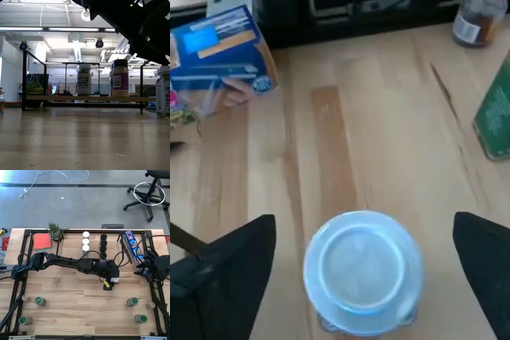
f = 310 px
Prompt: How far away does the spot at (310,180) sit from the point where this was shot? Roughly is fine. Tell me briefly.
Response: 10 inches.

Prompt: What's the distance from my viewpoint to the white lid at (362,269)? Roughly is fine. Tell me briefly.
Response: Around 4 inches.

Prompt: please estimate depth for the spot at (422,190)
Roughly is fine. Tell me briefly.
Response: Estimated at 9 inches.

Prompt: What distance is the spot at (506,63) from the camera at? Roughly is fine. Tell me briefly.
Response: Looks like 8 inches.

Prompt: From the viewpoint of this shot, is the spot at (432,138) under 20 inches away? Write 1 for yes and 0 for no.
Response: 1

